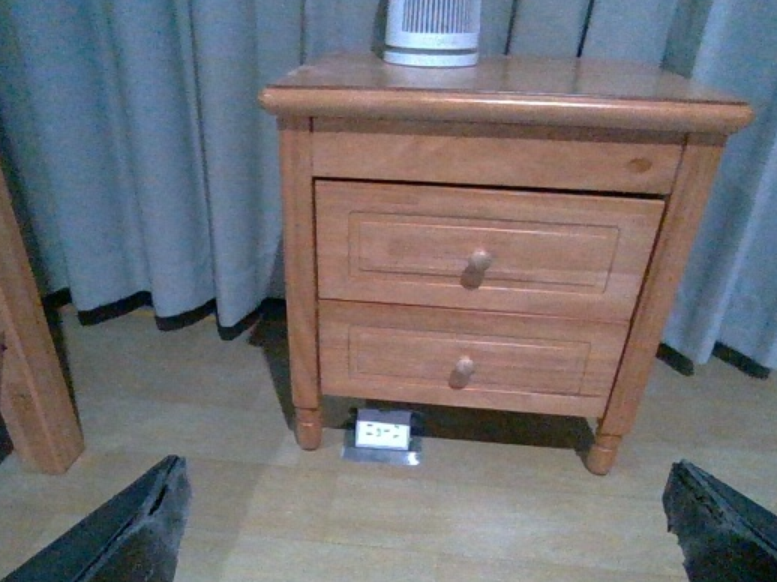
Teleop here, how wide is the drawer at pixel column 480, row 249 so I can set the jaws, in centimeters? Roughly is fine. 13 centimeters
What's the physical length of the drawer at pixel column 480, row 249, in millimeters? 354 millimeters
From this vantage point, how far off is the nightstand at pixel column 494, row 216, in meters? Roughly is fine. 0.62 meters
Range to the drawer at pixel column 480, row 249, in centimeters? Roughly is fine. 64 centimeters
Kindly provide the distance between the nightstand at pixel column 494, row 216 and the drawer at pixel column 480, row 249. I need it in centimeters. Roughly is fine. 4 centimeters
